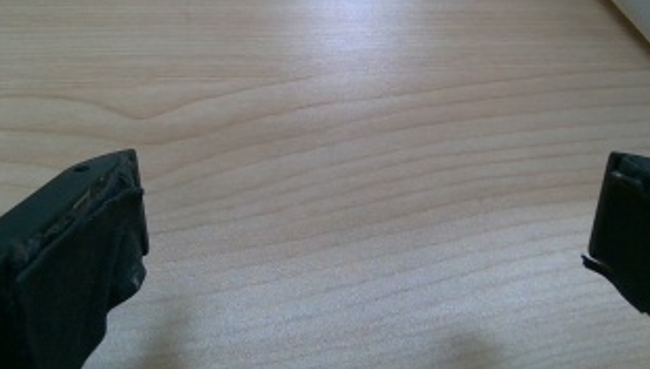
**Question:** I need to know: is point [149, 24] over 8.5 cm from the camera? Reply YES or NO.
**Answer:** YES

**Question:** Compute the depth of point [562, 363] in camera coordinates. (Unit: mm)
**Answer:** 113 mm from the camera.

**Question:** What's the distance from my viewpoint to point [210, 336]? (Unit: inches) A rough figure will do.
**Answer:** The depth is 4 in.

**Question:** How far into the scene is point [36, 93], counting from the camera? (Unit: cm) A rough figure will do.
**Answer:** I'd say 14 cm.

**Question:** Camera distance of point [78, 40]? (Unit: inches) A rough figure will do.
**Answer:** It's roughly 6 in from the lens.

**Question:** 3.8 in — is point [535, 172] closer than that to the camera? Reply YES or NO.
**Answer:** NO

